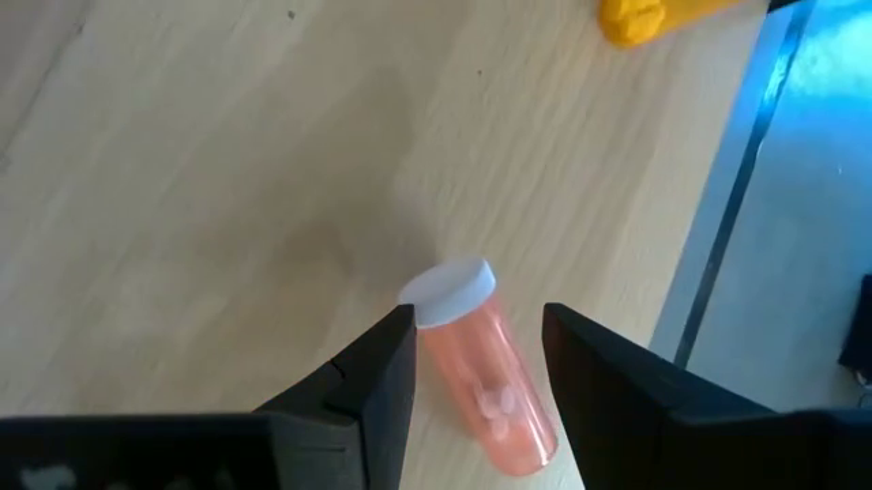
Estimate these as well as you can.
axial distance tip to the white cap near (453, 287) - 1 centimeter.
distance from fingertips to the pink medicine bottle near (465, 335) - 2 centimeters.
